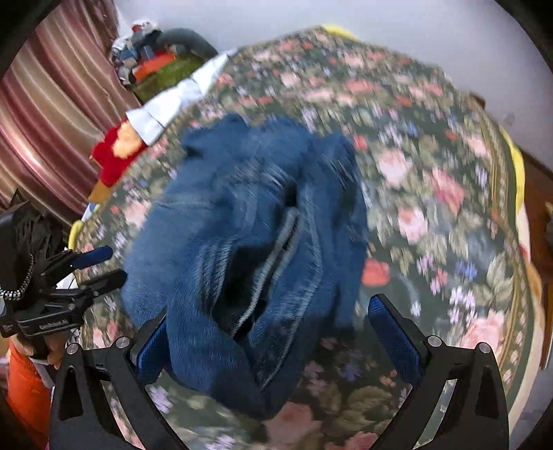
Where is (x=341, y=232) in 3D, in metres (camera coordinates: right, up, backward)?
(0.051, 0.000, -0.169)

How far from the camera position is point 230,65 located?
0.49 m

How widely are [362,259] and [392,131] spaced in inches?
6.60

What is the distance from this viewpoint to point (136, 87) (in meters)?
1.04

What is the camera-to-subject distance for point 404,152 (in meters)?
0.20

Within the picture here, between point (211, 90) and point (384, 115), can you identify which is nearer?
point (384, 115)

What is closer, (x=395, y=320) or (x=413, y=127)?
(x=395, y=320)

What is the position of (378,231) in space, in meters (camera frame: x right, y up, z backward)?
(0.097, 0.002, -0.191)

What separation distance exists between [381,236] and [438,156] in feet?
0.43

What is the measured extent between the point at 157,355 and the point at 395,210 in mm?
222

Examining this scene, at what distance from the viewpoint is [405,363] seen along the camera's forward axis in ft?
0.20

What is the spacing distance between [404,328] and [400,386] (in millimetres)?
100

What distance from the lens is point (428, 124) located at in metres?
0.21

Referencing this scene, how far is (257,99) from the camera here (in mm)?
412

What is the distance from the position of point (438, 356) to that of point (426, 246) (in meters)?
0.15

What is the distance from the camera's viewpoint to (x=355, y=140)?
227 millimetres

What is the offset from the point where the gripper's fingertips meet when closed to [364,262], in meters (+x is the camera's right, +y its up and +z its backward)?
(0.074, 0.011, -0.047)

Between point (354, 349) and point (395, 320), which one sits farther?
point (354, 349)

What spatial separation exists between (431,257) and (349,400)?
0.473 feet

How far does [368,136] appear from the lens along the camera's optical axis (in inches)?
8.76

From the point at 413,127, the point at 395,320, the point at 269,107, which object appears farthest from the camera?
the point at 269,107

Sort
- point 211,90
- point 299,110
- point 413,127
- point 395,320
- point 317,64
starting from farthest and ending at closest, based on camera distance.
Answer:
point 211,90, point 317,64, point 299,110, point 413,127, point 395,320

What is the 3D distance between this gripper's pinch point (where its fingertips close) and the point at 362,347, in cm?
8.1

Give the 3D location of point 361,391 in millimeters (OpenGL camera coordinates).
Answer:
(63, -120, -120)

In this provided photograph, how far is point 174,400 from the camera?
0.13 m

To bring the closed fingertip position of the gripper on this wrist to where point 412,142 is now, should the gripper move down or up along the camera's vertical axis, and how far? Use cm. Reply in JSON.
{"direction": "up", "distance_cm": 14.6}

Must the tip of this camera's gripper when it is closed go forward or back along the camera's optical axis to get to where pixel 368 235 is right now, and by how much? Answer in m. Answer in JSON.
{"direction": "forward", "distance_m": 0.061}
